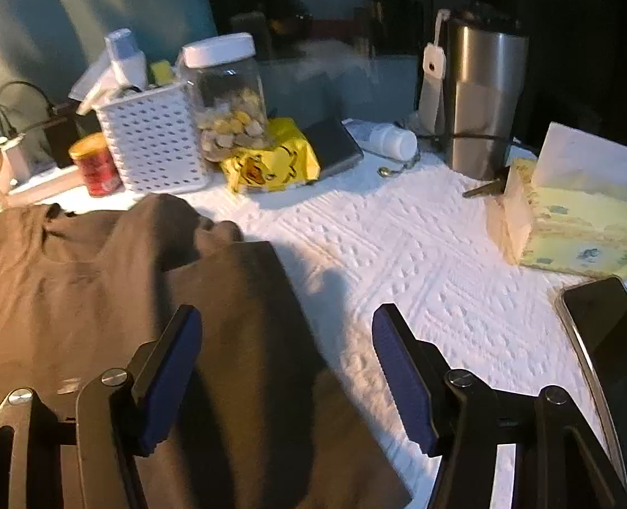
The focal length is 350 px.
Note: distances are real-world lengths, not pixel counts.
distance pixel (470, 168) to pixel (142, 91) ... 324 mm.
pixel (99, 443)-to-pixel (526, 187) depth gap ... 172 mm.
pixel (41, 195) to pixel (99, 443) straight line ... 451 mm.
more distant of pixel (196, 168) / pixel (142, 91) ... Pixel (196, 168).
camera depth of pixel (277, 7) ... 346 mm.
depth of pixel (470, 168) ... 313 mm.
